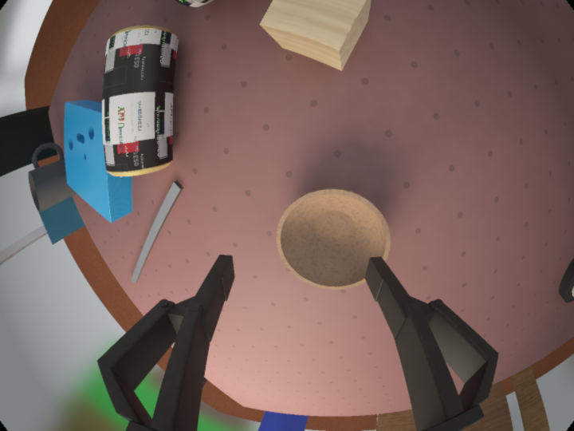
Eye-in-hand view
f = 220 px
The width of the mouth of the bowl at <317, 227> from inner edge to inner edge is 0.077 m.
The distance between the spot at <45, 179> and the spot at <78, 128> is 0.126 m.
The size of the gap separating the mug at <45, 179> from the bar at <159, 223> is 0.180 m.
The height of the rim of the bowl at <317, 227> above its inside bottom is 0.026 m.
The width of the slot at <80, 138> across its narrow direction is 0.011 m.
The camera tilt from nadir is 28°.
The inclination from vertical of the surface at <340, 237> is 90°.
